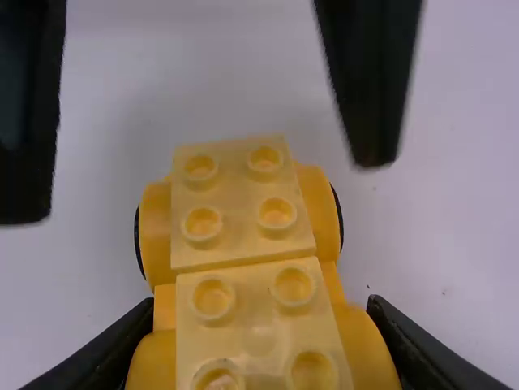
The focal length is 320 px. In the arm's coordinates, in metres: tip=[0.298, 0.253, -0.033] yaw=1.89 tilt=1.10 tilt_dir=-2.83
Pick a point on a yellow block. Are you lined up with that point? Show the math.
Yellow block: at (256, 327)
Going straight down, the gripper lands at: (262, 315)
Gap right in the image ≈ -0.002 m
Gap up in the image ≈ -0.012 m
Image right, in the arm's axes = (cos(yaw), sin(yaw)) = (cos(1.89), sin(1.89)) = (-0.314, 0.949)
Image up, in the arm's axes = (-sin(yaw), cos(yaw)) = (-0.949, -0.314)
Move = gap right * image right + gap up * image up = -0.002 * (-0.314, 0.949) + (-0.012) * (-0.949, -0.314) = (0.012, 0.002) m
Target = tip + move = (0.298, 0.253) + (0.012, 0.002) = (0.310, 0.255) m
Length of the move = sqrt(0.012^2 + 0.002^2) = 0.012 m
Lined up (within 0.02 m)? 0.012 < 0.02, so yes
